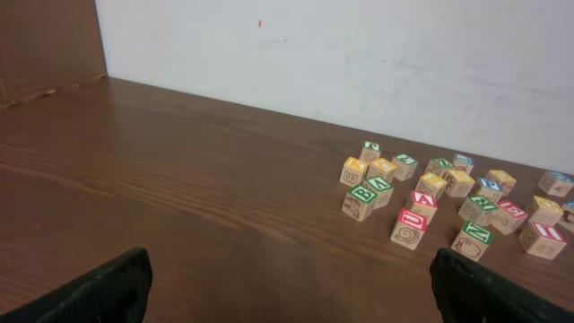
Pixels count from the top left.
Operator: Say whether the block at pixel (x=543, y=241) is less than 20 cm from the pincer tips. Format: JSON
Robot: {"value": false}
